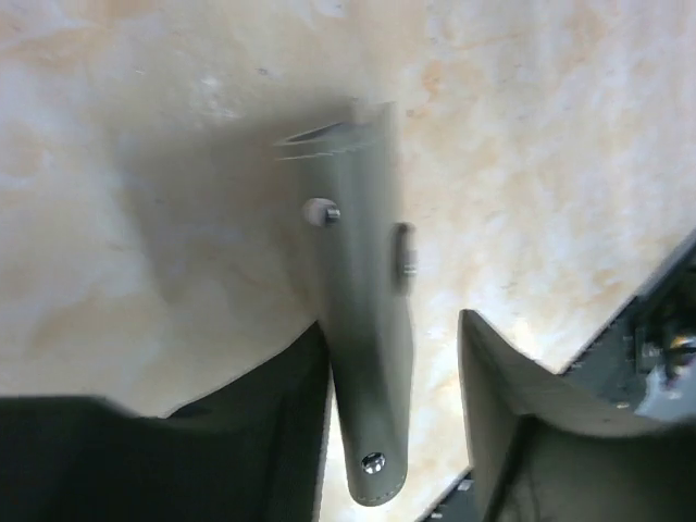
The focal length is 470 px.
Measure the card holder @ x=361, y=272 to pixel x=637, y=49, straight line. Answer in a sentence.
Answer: My estimate is 11.8 inches.
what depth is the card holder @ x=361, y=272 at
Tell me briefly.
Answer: Roughly 4.2 inches from the viewpoint.
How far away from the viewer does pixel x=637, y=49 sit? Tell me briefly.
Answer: Looks like 11.4 inches.
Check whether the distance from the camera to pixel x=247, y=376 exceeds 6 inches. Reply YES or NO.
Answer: NO
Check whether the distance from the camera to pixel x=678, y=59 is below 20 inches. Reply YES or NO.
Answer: YES
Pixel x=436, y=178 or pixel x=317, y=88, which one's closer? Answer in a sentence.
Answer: Pixel x=317, y=88 is nearer the lens.
